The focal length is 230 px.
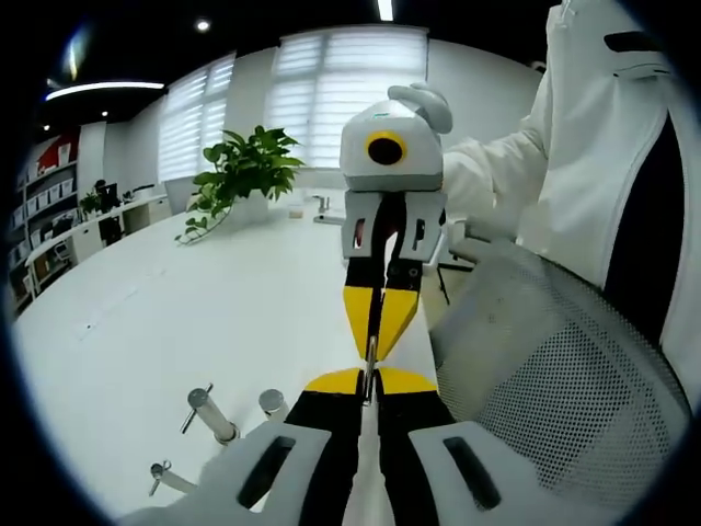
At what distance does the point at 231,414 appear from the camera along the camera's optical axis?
0.166 meters

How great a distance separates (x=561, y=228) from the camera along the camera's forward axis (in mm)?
161

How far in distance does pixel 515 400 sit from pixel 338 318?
0.258 meters

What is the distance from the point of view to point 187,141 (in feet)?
7.261

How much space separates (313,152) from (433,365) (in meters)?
2.387

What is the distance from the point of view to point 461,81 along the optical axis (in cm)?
163.6

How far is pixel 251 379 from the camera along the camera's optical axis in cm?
21.1

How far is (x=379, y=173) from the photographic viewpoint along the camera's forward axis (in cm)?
15.7

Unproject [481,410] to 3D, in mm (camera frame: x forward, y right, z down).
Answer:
(189, 122, 150)

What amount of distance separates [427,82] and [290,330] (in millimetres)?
2504

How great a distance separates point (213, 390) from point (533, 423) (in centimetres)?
31.8

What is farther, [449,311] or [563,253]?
[449,311]

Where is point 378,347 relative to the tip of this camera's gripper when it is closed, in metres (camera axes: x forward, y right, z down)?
(0.022, 0.005, -0.009)

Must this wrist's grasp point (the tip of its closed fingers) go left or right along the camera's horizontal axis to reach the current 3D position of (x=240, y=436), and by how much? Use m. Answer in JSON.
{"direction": "left", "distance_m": 0.117}

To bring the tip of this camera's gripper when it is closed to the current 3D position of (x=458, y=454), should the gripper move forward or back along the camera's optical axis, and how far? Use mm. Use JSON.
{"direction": "back", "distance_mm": 68}

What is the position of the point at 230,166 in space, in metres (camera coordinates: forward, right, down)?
(0.621, -0.447, -0.338)

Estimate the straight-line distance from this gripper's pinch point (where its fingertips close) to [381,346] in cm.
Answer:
2.5

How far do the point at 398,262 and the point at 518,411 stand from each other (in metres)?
0.184

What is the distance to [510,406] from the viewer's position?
163 mm

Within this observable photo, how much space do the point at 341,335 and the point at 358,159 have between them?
226mm

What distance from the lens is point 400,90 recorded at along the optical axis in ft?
0.448

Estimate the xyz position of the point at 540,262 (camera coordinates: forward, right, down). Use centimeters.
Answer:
(19.5, 18.5, -0.6)

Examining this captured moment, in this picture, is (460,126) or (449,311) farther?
(460,126)

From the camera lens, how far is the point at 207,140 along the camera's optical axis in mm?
2202

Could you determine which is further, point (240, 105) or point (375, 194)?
point (240, 105)

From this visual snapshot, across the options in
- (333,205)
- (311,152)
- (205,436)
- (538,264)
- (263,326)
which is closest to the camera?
(205,436)

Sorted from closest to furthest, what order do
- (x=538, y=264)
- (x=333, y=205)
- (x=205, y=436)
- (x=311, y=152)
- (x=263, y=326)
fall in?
(x=205, y=436) → (x=538, y=264) → (x=263, y=326) → (x=333, y=205) → (x=311, y=152)
